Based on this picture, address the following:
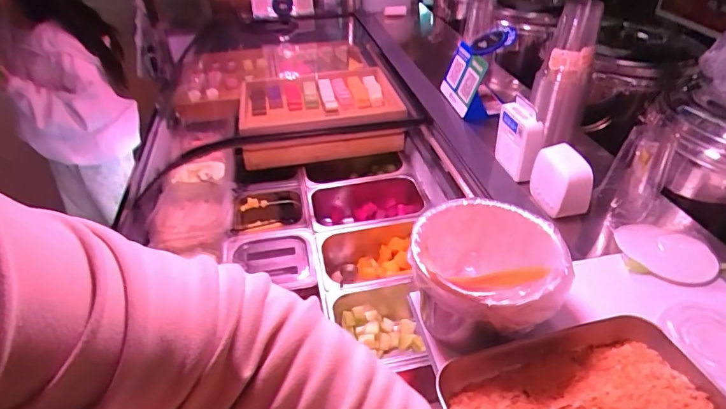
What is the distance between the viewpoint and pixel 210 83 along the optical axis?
4.402 ft

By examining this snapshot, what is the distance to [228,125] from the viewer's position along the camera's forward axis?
1.16 m

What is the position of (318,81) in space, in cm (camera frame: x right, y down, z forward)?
(-11.6, -32.2, 114.3)

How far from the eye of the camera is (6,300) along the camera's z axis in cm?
18.7

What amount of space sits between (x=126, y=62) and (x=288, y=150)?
2.537 feet

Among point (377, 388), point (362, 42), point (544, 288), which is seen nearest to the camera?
point (377, 388)

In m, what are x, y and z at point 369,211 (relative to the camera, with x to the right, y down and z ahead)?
(0.014, 0.015, 1.011)

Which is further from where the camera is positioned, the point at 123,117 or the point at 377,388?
the point at 123,117

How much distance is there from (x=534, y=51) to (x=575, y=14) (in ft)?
2.05

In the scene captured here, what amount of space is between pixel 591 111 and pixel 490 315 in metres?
0.81

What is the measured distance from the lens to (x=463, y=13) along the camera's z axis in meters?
1.58

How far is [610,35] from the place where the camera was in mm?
1012

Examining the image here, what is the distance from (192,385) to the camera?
0.810 feet

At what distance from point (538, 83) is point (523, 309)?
0.56 metres

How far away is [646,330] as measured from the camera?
0.47 meters

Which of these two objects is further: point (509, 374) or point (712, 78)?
point (712, 78)

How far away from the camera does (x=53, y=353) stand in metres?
0.20

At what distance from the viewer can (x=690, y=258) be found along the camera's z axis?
591 millimetres

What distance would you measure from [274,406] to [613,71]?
3.322ft

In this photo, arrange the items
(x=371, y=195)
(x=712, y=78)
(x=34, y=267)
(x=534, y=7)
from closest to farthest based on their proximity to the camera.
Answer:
(x=34, y=267) → (x=712, y=78) → (x=371, y=195) → (x=534, y=7)

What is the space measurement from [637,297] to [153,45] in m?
1.43

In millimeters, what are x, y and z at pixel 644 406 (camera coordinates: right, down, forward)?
(264, 189, 410)

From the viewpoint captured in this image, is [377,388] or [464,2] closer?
[377,388]
